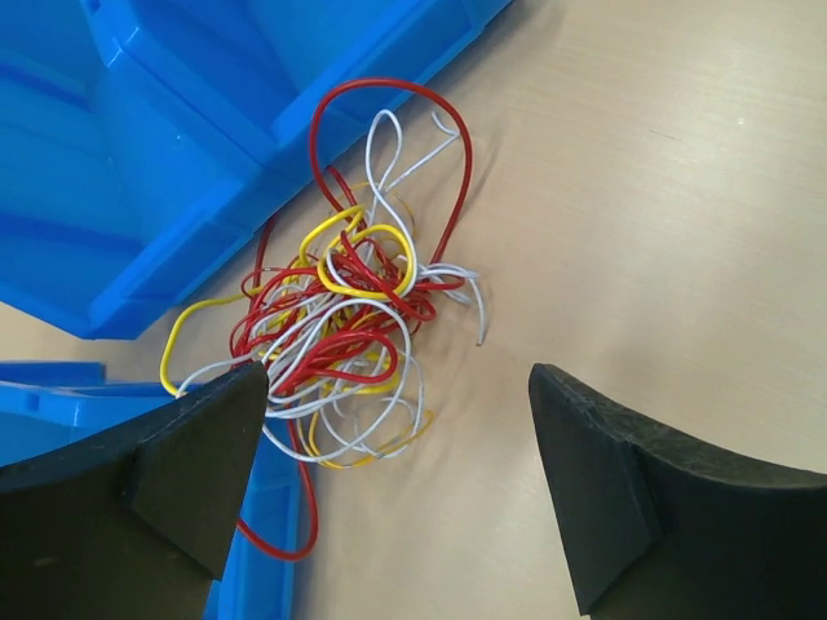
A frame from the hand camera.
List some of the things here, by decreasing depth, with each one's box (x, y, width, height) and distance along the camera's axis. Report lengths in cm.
blue plastic bin: [0, 0, 284, 338]; 34.0 cm
blue plastic bin: [87, 0, 423, 185]; 25.4 cm
tangled colored wire: [160, 79, 326, 482]; 22.7 cm
blue plastic bin: [0, 363, 301, 257]; 19.8 cm

